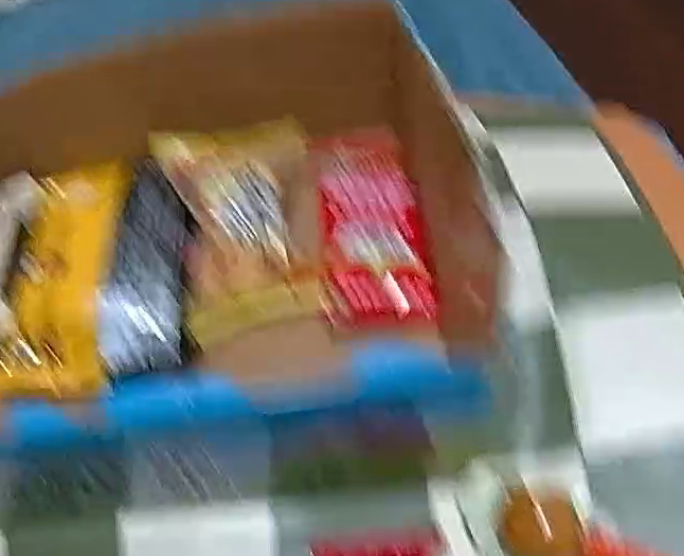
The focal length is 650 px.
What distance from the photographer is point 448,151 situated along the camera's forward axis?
0.987 ft

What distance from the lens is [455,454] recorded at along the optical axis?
0.872ft

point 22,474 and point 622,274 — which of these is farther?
point 622,274

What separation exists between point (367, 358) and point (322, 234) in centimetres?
7.5

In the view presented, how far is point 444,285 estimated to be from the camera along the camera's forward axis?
0.325 metres

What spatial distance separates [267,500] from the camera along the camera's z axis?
0.962 feet

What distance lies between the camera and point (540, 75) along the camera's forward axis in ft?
2.991

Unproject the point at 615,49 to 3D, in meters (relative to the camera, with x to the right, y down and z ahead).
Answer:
(0.739, -0.643, 1.587)

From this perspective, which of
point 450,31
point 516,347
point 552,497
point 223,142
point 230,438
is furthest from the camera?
point 450,31

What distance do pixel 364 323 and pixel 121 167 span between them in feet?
0.627

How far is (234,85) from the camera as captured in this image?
1.272 feet

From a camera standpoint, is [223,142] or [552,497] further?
[223,142]

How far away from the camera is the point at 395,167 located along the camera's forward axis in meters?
0.399

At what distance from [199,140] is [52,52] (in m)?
1.066

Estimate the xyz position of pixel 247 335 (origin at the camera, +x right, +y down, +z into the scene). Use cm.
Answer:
(-5.1, 3.1, 35.1)

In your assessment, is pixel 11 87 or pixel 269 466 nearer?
pixel 269 466

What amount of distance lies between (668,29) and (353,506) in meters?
1.825

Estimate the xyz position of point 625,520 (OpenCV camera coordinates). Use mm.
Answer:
(137, 106, 273)

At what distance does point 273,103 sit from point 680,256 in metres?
0.257

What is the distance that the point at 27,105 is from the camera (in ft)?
1.220

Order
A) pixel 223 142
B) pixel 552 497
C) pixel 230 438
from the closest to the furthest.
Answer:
pixel 230 438
pixel 552 497
pixel 223 142

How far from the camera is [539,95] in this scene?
88.3cm

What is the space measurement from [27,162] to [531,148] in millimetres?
334
